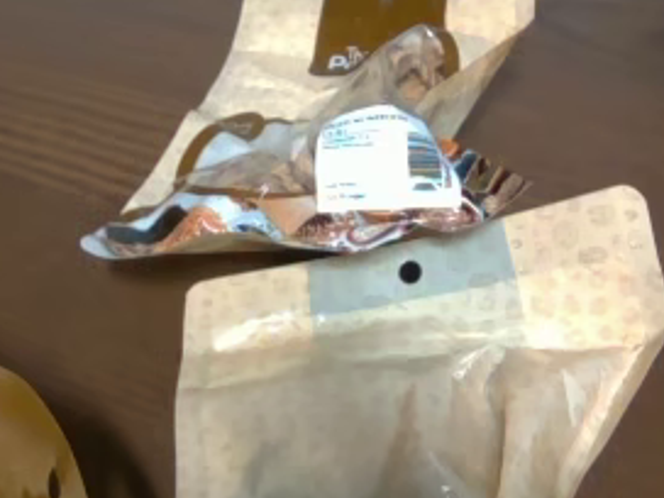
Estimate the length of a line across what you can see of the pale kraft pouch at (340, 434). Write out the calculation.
Physical size ~ 12.2 cm
Endpoints: (176, 434), (609, 434)
Size in pixels = 609 - 176 = 433 px
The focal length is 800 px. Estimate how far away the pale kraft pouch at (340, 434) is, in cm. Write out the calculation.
Depth = focal length * physical size / size in pixels = 800 * 12.2 / 433 = 22.5 cm
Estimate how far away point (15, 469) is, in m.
0.19
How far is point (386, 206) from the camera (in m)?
0.27
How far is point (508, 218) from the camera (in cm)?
25.0
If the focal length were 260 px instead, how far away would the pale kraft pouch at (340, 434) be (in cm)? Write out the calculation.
Depth = focal length * physical size / size in pixels = 260 * 12.2 / 433 = 7.3 cm
